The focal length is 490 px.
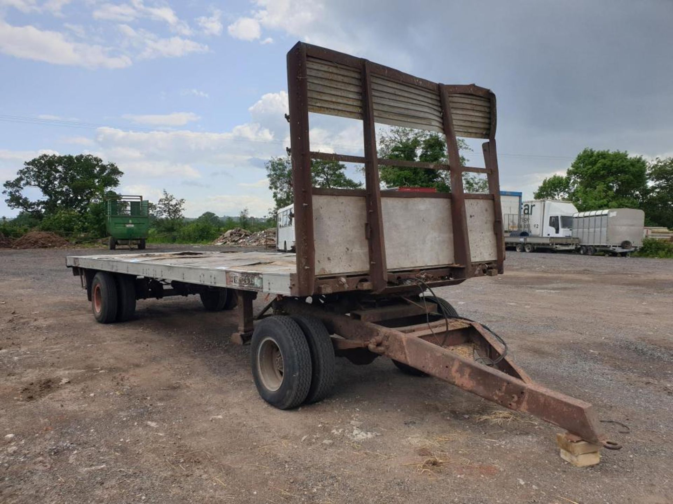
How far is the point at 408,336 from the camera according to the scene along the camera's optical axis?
3971mm

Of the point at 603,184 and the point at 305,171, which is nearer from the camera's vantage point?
the point at 305,171

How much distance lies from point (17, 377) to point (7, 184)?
201 ft

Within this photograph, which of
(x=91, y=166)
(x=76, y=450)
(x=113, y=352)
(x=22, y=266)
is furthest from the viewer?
(x=91, y=166)

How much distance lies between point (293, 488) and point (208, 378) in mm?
2501

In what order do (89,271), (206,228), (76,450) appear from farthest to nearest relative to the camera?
(206,228), (89,271), (76,450)

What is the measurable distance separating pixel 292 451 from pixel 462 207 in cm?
258

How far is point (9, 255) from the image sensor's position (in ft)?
77.8

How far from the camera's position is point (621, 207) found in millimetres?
48281

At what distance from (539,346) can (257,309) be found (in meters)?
5.13

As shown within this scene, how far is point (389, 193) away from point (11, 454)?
136 inches

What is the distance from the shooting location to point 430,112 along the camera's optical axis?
4586 mm

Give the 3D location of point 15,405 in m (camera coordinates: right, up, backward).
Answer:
(-2.89, -1.38, -4.41)

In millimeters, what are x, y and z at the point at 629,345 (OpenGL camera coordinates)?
(4022, -1289, -6730)

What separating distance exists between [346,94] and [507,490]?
3.13 m

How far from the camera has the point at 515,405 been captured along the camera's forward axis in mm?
3303

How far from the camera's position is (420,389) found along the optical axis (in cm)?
488

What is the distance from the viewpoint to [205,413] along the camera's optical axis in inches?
168

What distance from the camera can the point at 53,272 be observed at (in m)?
16.0

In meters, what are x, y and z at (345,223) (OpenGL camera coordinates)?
(0.07, 0.24, -4.02)

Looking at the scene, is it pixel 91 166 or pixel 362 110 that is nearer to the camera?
pixel 362 110

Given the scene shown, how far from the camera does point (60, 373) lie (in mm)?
5367

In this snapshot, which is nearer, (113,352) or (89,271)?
(113,352)
